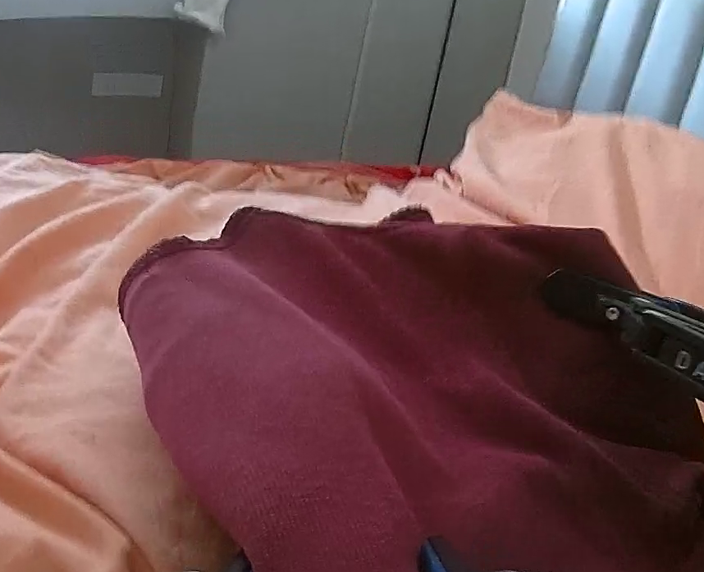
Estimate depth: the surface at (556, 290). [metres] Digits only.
0.254
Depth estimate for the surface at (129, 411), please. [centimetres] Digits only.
25.5
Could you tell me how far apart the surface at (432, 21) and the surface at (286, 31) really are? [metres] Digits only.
0.481
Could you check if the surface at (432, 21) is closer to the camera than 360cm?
yes
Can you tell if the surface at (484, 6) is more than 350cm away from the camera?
no
